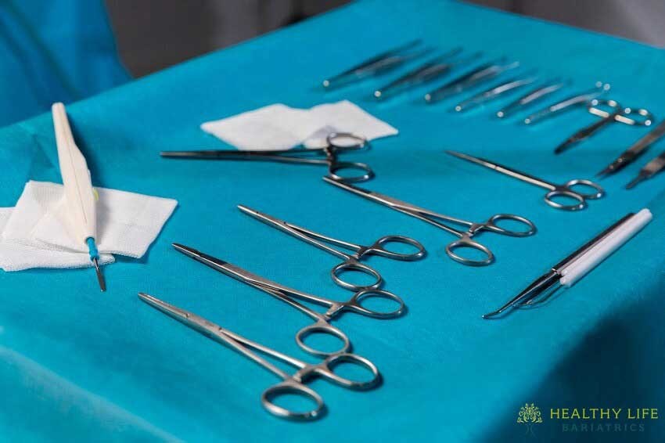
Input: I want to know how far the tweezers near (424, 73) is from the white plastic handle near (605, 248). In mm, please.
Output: 332 mm
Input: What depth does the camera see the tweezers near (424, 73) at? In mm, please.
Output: 1070 mm
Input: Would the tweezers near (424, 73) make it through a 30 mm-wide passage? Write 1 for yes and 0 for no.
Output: 1
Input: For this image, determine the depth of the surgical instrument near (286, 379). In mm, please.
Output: 671 mm
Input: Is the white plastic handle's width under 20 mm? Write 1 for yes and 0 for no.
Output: 1
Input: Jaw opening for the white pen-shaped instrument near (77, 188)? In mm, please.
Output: 18 mm
